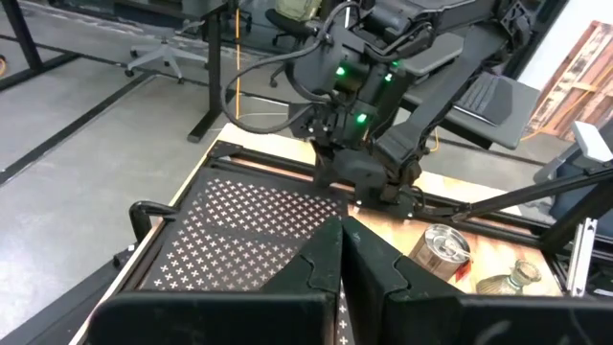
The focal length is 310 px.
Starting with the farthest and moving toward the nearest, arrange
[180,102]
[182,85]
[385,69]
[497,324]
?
[182,85]
[180,102]
[385,69]
[497,324]

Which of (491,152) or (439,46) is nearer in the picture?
(439,46)

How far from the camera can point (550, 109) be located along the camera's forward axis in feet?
9.922

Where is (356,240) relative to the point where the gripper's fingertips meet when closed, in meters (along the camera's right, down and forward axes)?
(0.003, -0.002, -0.025)

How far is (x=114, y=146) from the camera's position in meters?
1.823

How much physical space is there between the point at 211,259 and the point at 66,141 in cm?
183.7

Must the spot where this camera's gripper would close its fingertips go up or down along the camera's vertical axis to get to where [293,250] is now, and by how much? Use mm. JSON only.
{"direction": "down", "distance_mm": 107}

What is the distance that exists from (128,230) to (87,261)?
0.199 meters

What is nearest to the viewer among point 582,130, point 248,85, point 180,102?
point 582,130

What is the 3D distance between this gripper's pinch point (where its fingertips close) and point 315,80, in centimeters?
27.1

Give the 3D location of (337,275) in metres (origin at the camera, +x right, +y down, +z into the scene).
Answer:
(0.006, 0.021, 0.065)

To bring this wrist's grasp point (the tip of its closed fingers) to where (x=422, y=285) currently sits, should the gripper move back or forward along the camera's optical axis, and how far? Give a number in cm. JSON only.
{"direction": "back", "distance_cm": 4.9}

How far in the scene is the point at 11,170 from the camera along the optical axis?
5.085ft

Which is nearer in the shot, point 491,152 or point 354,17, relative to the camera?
point 354,17

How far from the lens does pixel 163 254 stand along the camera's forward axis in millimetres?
468

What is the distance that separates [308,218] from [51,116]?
213.3 cm

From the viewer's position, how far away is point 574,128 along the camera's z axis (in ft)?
4.310

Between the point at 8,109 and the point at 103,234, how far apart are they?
1.242 m

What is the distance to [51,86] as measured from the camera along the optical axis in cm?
214.9

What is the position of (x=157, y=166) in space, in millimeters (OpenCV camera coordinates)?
(-871, -55, 1772)

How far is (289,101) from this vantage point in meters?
2.644

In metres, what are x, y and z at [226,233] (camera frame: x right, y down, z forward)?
(-0.140, 0.097, 0.525)

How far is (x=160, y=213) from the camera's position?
1.652 feet

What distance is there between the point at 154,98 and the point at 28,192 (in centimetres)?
107.8

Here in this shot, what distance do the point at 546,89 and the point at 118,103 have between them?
370.5 cm

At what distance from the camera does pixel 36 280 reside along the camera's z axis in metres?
1.186
